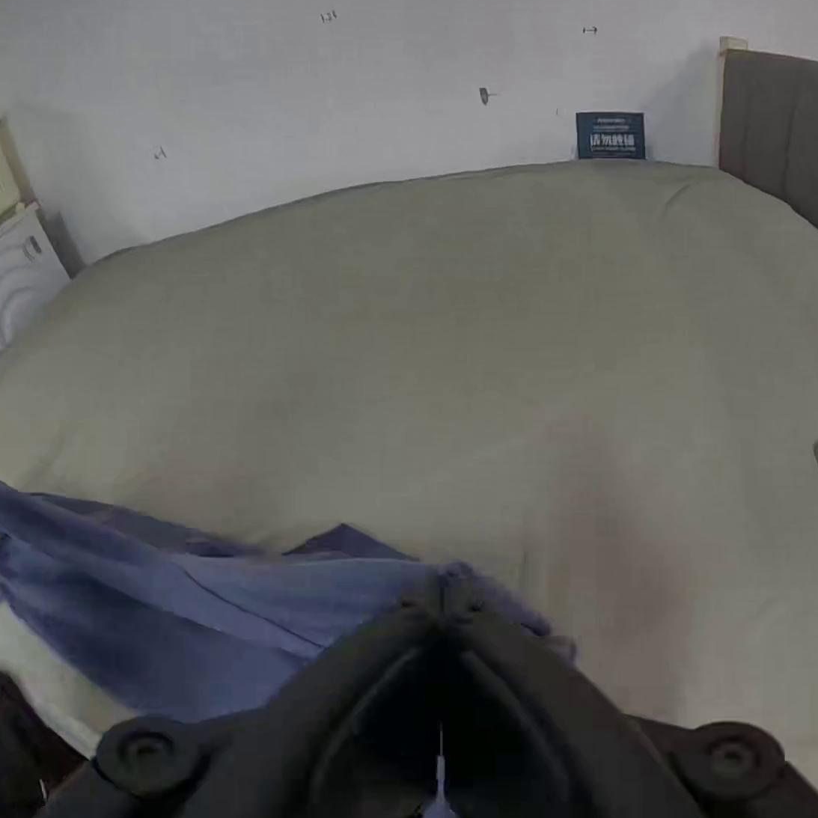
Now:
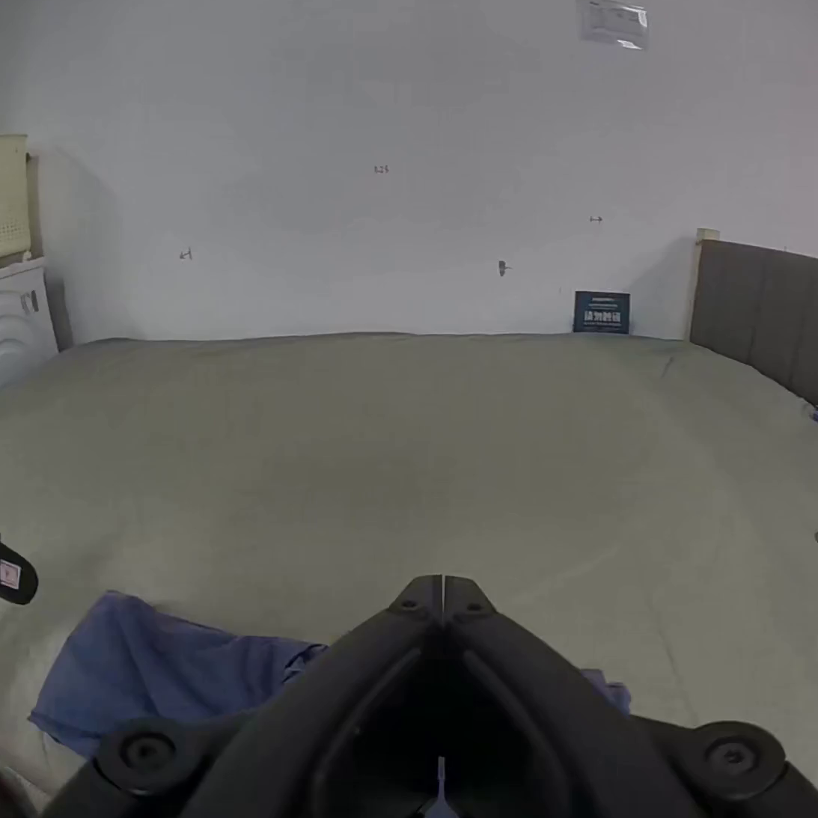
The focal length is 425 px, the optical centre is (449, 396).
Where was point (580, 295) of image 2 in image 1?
[583, 118]
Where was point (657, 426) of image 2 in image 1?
[635, 272]
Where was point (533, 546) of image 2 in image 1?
[415, 435]
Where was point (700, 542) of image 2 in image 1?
[635, 441]
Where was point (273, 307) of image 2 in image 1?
[253, 181]
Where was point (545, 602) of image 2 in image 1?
[402, 508]
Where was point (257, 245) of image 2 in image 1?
[223, 125]
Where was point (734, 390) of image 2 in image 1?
[754, 229]
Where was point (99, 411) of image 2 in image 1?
[89, 332]
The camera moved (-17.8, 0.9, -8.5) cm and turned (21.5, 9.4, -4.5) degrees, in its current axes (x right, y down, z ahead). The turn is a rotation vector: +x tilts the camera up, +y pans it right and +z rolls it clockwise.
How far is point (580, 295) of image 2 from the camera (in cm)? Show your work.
In image 1: (583, 118)
Lens distortion: too large to triangulate
Depth ≈ 118.5 cm
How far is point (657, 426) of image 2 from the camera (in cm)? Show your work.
In image 1: (635, 272)
Lens distortion: too large to triangulate
Depth ≈ 62.5 cm
